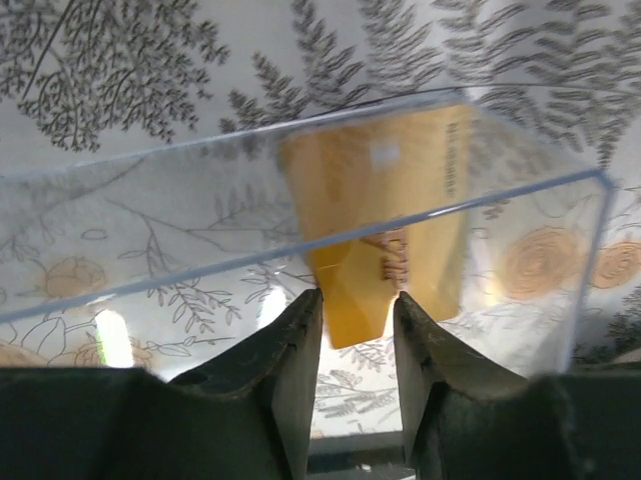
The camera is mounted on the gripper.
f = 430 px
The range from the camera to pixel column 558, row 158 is fifteen centimetres.
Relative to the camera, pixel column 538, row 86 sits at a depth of thirteen centimetres.
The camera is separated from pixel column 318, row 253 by fifteen centimetres.
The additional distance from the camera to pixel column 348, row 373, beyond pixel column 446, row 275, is three centimetres.
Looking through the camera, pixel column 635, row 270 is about eighteen centimetres away.
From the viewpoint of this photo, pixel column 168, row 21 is eleven centimetres away.
